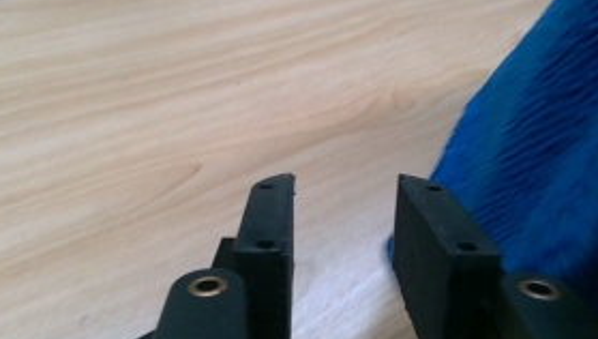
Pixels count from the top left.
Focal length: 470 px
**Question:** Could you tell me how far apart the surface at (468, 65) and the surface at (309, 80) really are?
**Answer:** Around 9.1 cm.

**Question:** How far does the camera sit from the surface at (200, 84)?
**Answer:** The depth is 23.3 cm.

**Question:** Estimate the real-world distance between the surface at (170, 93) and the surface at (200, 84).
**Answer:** About 1.6 cm apart.

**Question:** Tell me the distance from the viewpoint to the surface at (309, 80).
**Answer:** Roughly 24.0 cm from the viewpoint.

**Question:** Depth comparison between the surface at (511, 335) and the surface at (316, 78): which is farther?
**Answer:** The surface at (316, 78), it's more distant.

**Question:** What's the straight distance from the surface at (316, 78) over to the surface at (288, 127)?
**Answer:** Looks like 4.1 cm.

